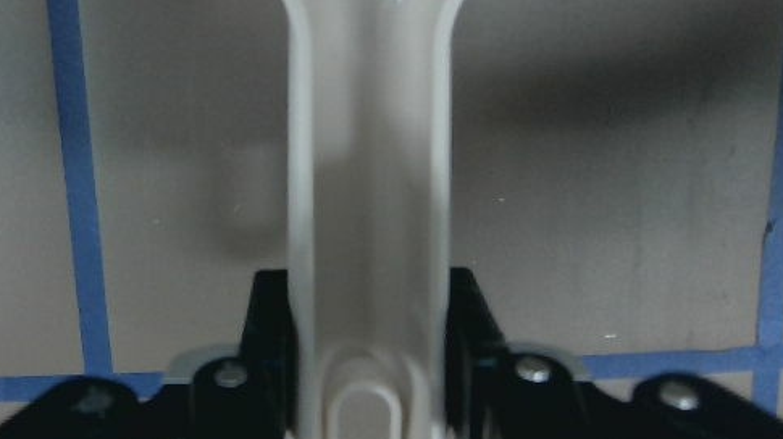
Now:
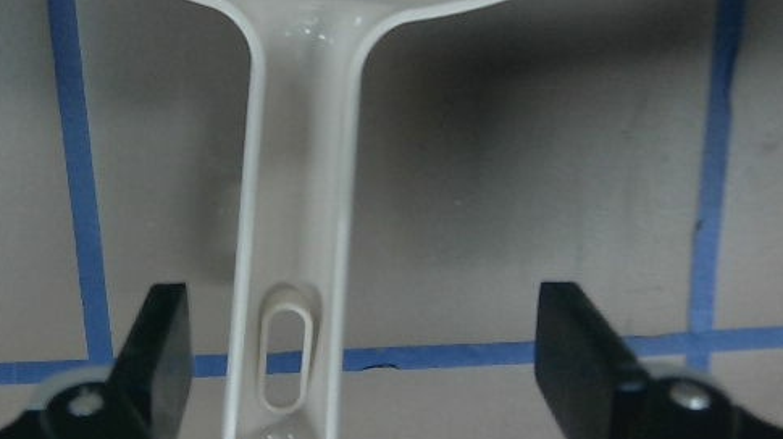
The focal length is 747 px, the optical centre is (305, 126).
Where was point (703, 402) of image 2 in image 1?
on the gripper
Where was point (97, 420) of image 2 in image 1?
on the gripper
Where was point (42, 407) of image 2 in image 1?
on the gripper
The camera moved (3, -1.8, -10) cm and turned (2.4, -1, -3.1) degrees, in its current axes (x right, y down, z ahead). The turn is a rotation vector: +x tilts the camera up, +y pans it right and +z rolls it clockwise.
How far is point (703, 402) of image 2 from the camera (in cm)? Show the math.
In image 1: it moves with the camera, so can't triangulate
Estimated depth ≈ 9.8 cm
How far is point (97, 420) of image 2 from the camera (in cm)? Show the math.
In image 1: it moves with the camera, so can't triangulate
Estimated depth ≈ 9.5 cm
